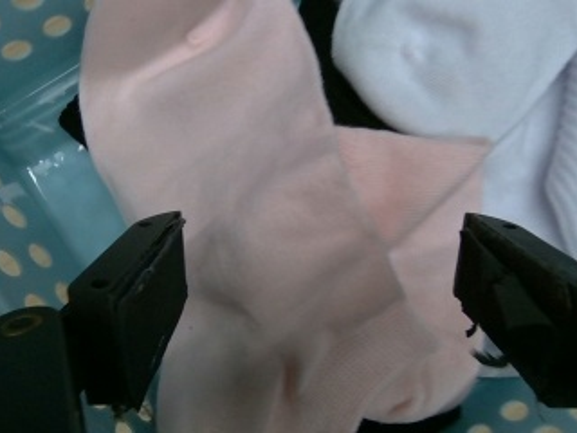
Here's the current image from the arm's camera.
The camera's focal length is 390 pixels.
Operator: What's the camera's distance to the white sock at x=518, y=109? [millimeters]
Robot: 133 millimeters.
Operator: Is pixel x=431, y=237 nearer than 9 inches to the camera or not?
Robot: Yep.
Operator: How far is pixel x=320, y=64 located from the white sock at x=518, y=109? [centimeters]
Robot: 7.0 centimeters.
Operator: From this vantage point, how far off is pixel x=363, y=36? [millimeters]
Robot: 129 millimeters.
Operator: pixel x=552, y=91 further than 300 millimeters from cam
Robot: Nope.
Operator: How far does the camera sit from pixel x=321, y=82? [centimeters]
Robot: 13.8 centimeters.
